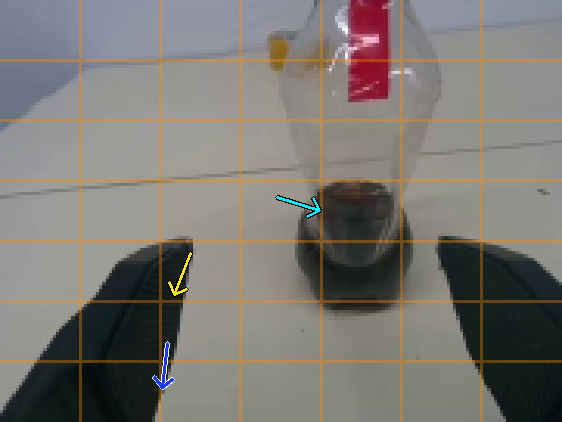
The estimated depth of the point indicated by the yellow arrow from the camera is 3.4 inches.
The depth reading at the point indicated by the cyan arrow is 5.5 inches.
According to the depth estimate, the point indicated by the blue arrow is 3.1 inches from the camera.
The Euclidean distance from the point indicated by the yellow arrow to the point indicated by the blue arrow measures 0.8 inches.
